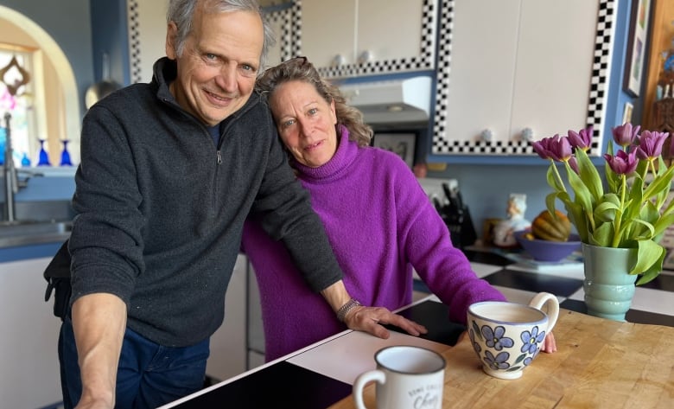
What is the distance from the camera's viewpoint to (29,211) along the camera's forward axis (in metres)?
2.52

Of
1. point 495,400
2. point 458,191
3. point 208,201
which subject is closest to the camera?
point 495,400

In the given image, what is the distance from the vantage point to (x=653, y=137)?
81 centimetres

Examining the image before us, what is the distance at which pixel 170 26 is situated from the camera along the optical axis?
82 centimetres

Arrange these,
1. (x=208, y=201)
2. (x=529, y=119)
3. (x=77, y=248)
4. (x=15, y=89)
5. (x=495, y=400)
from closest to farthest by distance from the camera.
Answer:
(x=495, y=400) < (x=77, y=248) < (x=208, y=201) < (x=529, y=119) < (x=15, y=89)

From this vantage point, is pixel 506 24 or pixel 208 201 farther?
pixel 506 24

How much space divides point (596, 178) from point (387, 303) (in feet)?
1.67

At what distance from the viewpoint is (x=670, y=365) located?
0.67m

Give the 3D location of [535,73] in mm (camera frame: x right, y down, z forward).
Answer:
(713, -472, 1626)

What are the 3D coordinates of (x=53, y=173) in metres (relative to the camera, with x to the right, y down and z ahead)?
(-1.74, -0.19, 2.78)

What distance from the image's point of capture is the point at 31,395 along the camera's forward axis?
5.82 feet

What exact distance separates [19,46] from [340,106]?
11.9 feet

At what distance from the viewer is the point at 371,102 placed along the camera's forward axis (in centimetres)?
182

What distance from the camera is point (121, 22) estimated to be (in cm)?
273

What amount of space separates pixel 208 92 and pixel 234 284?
141cm

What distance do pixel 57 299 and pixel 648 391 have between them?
1.03 metres

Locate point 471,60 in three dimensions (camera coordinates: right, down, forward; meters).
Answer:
(0.52, -0.55, 1.74)

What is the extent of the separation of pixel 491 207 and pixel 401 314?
1.22 metres

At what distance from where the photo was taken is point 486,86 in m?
1.73

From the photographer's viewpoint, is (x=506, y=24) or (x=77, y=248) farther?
(x=506, y=24)

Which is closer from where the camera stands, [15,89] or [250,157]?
[250,157]

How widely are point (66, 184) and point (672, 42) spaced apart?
10.5 ft

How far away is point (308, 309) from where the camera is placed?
1.02m
